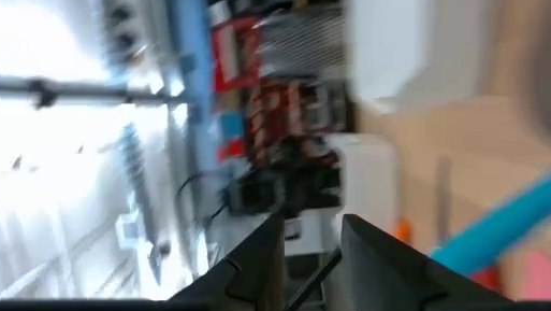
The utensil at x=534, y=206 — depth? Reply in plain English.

Depth: 0.12 metres.

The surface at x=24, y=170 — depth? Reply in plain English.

Depth: 2.78 metres.

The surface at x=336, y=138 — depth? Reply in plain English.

Depth: 0.59 metres.

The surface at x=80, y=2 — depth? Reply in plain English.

Depth: 3.46 metres.

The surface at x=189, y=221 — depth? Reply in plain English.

Depth: 5.22 metres.

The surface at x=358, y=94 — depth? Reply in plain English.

Depth: 0.41 metres.

